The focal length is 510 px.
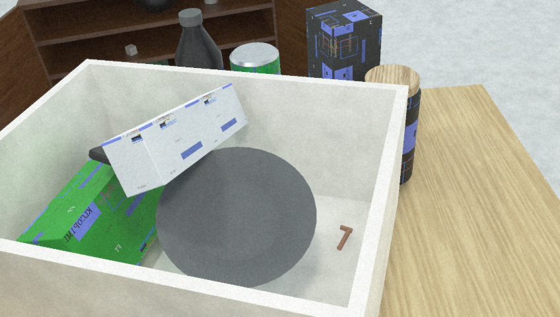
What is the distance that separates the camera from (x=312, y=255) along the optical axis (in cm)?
59.1

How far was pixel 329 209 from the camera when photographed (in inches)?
25.50

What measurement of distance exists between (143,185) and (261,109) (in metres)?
0.225

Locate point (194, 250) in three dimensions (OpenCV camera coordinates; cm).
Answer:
(-7.5, 8.1, 45.3)

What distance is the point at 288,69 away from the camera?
201.9 centimetres

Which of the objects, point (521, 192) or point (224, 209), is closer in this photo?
point (224, 209)

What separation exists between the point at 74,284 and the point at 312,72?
1.379 feet

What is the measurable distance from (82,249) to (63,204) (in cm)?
6.5

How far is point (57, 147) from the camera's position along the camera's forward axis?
60.6cm

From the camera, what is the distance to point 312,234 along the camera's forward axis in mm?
455

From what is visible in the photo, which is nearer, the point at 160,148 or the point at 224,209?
the point at 160,148

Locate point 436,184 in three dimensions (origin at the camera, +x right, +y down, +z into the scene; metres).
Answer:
(0.205, 0.034, 0.673)

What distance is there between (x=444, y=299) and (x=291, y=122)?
25.6cm

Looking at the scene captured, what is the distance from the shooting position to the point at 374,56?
0.652 meters

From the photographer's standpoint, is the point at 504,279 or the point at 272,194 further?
the point at 504,279

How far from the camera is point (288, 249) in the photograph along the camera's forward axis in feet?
1.484

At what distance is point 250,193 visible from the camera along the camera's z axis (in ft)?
1.619
